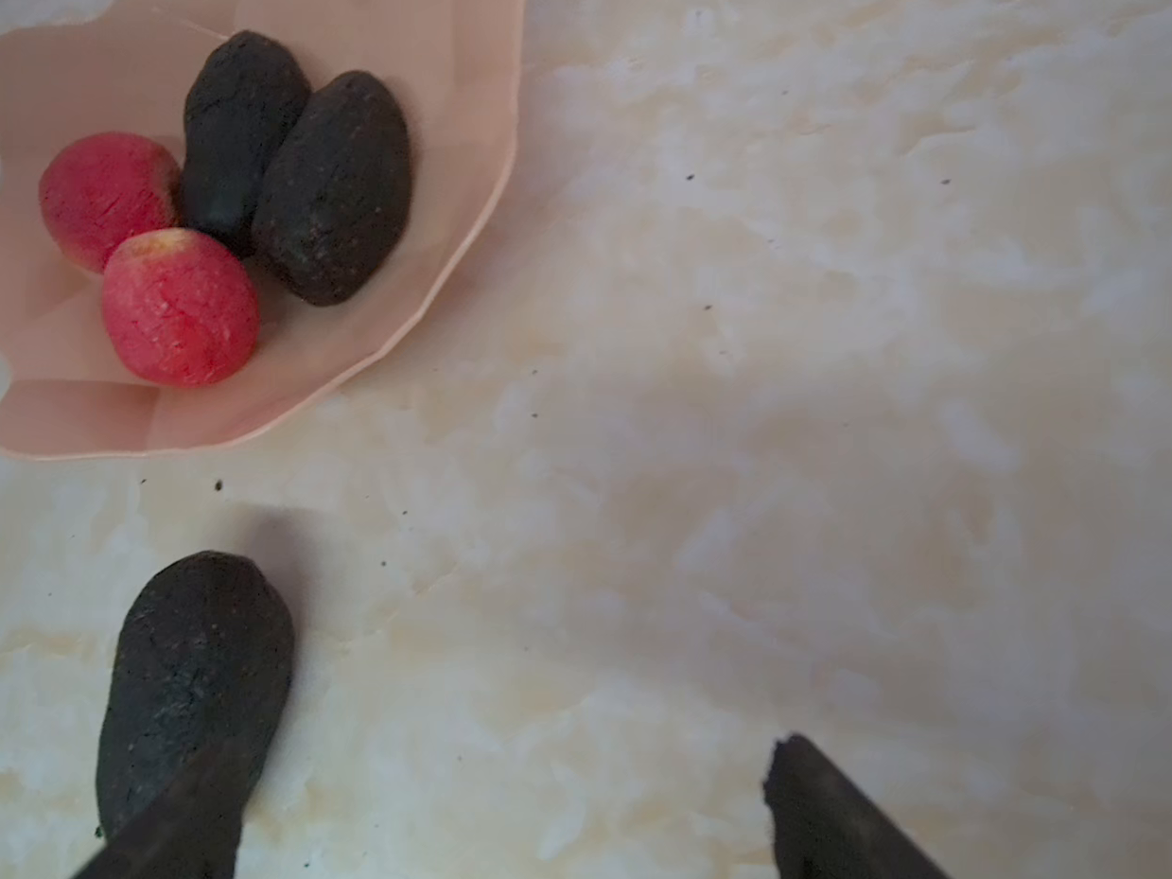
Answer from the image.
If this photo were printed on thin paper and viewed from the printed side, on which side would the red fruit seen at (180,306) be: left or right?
Left.
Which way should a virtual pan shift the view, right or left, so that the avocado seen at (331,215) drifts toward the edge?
Right.
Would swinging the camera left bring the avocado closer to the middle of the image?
Yes.
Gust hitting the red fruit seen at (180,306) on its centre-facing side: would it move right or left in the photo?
Left.
